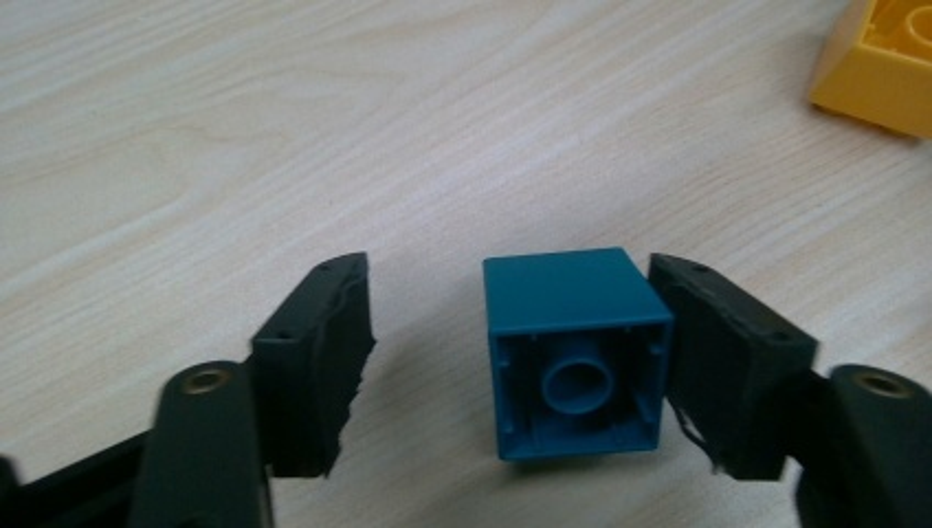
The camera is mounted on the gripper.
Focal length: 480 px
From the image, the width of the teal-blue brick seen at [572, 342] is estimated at 2.8 centimeters.
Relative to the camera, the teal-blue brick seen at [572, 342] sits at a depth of 7.7 centimeters.
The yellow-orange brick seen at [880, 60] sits 10.9 centimeters from the camera.
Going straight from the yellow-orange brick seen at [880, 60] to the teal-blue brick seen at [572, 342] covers 10.3 centimeters.
